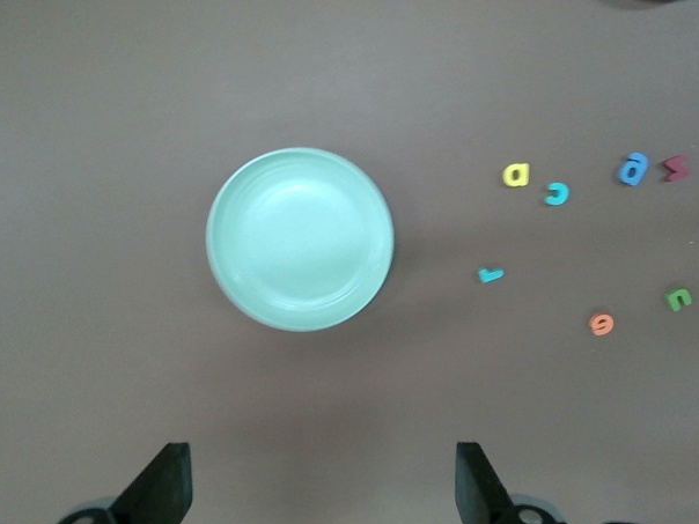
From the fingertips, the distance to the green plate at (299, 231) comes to 0.356 metres.
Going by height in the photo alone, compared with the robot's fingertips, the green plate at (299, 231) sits higher.
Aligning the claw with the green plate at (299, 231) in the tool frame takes 0.050 metres to the left and 0.089 metres up.
